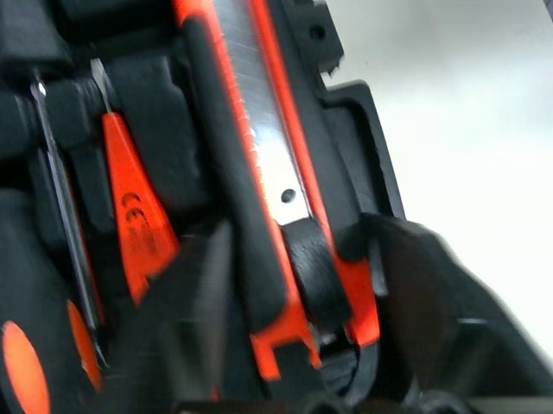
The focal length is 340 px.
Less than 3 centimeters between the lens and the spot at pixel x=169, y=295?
no
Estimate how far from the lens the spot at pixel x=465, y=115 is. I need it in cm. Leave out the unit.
13.0
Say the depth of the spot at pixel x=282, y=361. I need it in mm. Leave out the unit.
99
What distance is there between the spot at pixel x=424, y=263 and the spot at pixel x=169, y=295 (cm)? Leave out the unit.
5.6
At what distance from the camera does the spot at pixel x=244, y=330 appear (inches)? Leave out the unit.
4.0
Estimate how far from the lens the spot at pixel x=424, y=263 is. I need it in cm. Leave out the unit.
7.7
